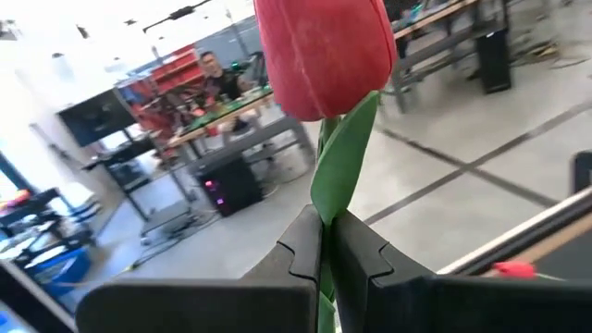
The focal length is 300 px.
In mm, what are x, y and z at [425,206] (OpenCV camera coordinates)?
(875, 259, 2058)

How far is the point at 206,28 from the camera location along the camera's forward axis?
388.4 cm

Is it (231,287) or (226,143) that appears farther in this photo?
(226,143)

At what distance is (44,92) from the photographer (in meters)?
4.048

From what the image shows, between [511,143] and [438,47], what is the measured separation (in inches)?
64.15

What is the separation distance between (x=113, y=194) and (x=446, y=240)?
4.752 m

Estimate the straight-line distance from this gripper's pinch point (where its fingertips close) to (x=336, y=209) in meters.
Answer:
0.019

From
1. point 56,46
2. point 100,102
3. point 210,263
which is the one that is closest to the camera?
point 210,263

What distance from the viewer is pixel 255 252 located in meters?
2.451

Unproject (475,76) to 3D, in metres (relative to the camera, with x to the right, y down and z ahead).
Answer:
(2.161, -1.127, 3.609)

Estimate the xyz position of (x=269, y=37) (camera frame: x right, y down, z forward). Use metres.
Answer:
(-0.008, -0.039, 0.088)

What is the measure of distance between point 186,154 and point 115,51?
6.596 ft

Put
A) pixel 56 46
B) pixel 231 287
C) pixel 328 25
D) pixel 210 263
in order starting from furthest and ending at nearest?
pixel 56 46, pixel 210 263, pixel 328 25, pixel 231 287

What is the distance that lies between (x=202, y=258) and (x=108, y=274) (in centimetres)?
124.5

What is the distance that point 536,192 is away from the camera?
5.750ft

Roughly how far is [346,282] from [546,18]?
567.8cm

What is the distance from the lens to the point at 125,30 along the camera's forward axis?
3.998 metres

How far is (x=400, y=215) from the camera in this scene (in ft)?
6.885

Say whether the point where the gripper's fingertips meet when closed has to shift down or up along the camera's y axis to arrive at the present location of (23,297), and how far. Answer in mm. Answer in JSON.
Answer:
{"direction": "down", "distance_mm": 717}

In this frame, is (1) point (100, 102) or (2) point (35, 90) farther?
(2) point (35, 90)

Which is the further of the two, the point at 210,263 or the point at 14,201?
the point at 14,201

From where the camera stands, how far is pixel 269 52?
3.57 inches

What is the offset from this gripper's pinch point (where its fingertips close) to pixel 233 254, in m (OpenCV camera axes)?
(-0.558, 0.711, 2.443)

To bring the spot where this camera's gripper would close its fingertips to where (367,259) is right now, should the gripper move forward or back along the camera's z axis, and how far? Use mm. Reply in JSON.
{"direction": "back", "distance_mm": 43}

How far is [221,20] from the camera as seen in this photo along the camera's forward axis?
390.1 cm

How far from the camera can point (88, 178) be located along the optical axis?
14.490 ft

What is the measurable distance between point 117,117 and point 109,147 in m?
0.470
